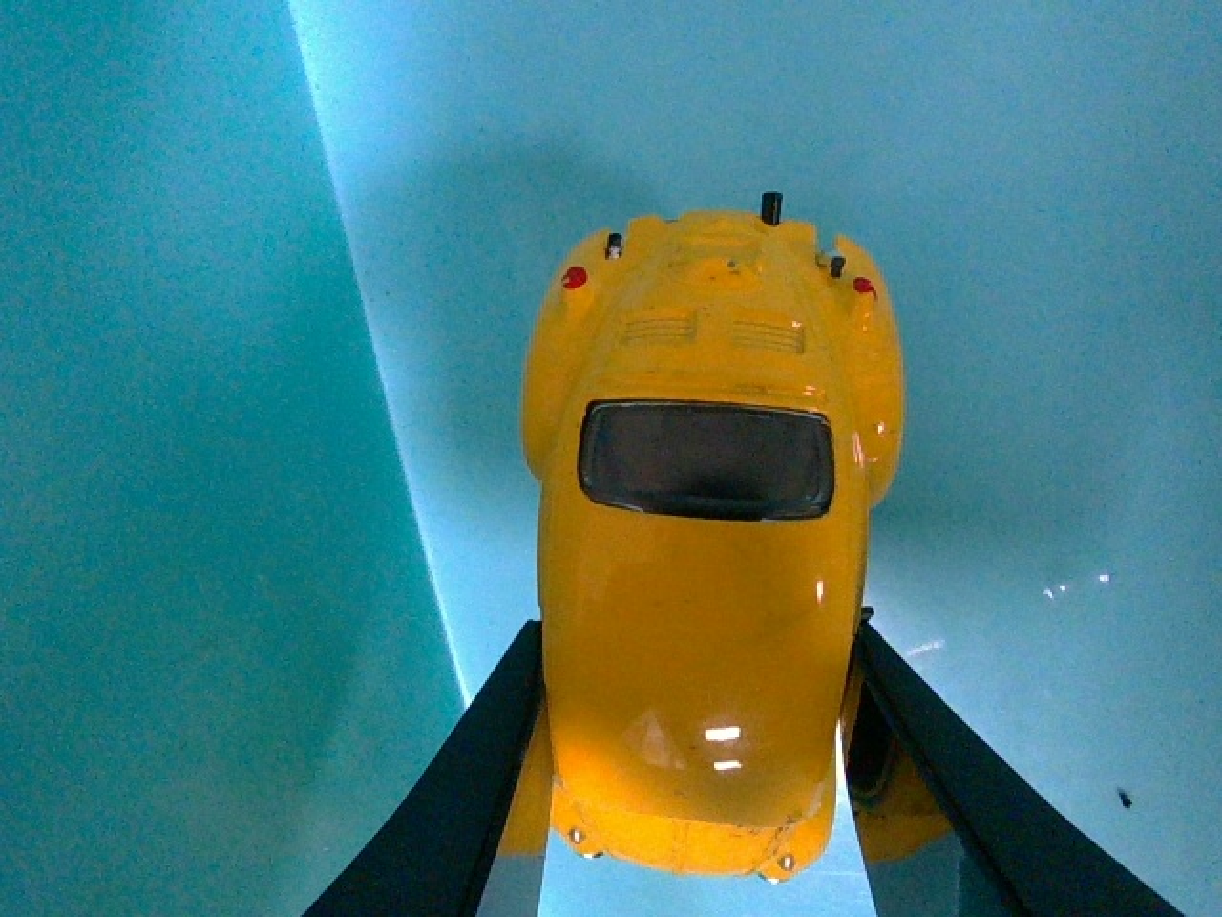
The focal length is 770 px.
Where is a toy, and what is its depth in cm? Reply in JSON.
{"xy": [715, 392], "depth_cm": 8.0}
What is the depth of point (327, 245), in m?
0.127
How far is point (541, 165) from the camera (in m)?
0.126
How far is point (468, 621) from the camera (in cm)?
14.8
